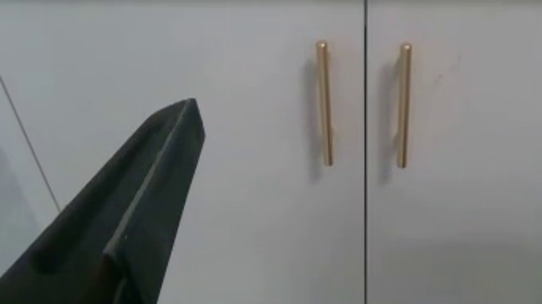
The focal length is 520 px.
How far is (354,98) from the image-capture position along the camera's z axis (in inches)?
21.39

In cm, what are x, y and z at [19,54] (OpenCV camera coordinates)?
(-25.9, -10.3, 58.7)

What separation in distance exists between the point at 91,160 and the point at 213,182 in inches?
5.80

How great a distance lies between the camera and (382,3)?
0.471m

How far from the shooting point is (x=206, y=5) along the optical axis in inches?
19.99

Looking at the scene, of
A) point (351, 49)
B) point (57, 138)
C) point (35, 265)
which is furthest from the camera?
point (57, 138)

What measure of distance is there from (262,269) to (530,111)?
1.385 ft

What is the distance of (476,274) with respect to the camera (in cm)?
68.4

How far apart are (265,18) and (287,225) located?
28.8 cm

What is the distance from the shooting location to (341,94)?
542 mm

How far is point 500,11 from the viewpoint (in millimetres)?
453

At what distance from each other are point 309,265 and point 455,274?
20.3cm

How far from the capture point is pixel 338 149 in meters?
0.589

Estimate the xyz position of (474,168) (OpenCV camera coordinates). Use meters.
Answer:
(0.236, 0.019, 0.571)

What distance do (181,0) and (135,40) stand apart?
0.230 ft

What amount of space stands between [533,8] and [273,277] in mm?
500

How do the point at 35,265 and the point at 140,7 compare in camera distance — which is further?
the point at 140,7

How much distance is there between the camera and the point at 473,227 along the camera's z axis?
62.9cm

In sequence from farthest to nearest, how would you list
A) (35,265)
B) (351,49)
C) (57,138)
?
(57,138) → (351,49) → (35,265)

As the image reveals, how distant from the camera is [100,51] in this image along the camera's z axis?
564mm

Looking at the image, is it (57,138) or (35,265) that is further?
(57,138)

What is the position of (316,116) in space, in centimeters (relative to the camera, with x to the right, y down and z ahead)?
(5.1, -3.9, 56.5)
